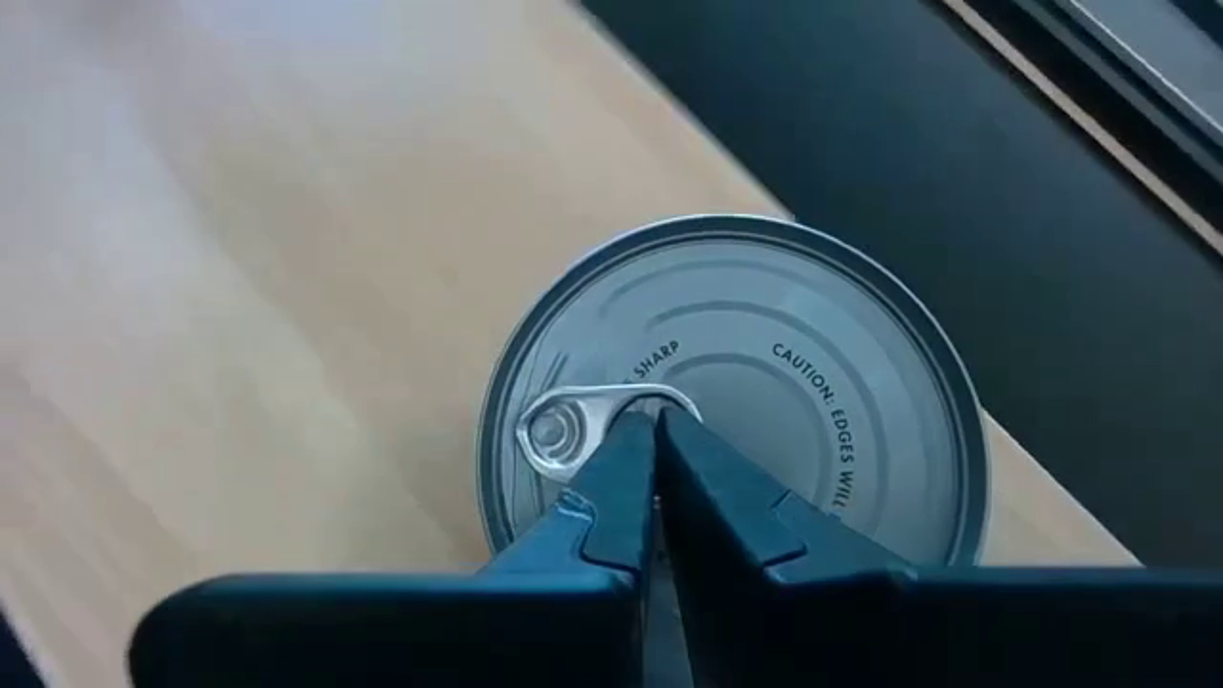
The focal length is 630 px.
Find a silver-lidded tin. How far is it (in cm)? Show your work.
Position in the image: (729, 306)
Edge pixels: (491, 378), (973, 394)
Span in the image = sqrt((973 - 491)^2 + (394 - 378)^2) = 482 px
Real span ≈ 9.5 cm
Depth = focal length * real span / span in the image = 630 * 9.5 / 482 = 12.4 cm
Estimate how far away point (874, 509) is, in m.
0.121
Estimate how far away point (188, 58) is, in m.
0.229
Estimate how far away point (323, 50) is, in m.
0.231
